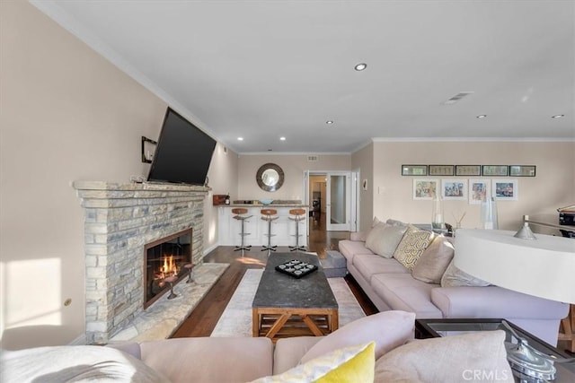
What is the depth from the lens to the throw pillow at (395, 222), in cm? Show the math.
Edges: (386, 221), (407, 224)
Physical size parallel to the image plane ≈ 32.9 cm
Size in pixels = sqrt((407 - 386)^2 + (224 - 221)^2) = 21 px
Focal length ≈ 230 px
Depth = focal length * physical size / size in pixels = 230 * 32.9 / 21 = 360.3 cm
